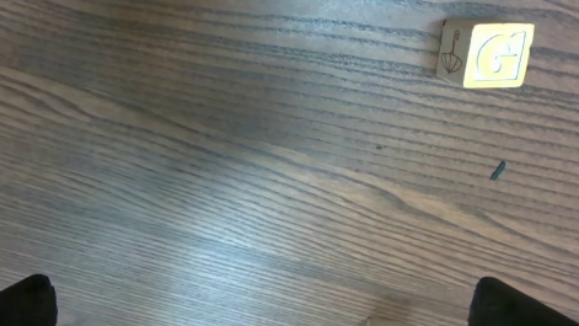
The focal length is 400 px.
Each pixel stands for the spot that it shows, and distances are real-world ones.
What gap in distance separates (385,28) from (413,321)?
209 mm

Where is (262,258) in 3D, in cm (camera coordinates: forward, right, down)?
(26.6, -1.9, 6.4)

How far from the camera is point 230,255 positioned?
26.3 centimetres

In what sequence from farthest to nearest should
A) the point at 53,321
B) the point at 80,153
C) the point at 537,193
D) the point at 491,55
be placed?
the point at 537,193 > the point at 80,153 > the point at 491,55 > the point at 53,321

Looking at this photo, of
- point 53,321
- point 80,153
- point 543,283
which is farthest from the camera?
point 543,283

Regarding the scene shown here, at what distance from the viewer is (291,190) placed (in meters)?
0.25

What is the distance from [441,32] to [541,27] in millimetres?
56

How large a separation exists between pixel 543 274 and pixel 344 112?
7.56 inches

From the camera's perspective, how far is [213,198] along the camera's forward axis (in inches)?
9.67

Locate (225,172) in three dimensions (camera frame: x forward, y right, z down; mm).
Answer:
(240, -39, 6)

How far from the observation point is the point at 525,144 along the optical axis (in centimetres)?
25.3

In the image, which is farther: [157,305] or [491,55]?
[157,305]

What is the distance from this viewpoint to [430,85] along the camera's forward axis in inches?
9.15

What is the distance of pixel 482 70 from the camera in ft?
0.65

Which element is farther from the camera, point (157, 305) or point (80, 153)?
point (157, 305)

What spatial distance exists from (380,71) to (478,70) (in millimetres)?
50

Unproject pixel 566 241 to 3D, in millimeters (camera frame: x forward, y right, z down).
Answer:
(285, 187, 53)

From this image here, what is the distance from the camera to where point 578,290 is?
0.30 metres

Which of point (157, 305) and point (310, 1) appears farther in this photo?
point (157, 305)

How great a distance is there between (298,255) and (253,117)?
0.10m

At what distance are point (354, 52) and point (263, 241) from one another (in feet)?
0.43

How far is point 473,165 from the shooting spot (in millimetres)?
255

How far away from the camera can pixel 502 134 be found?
24.9 centimetres
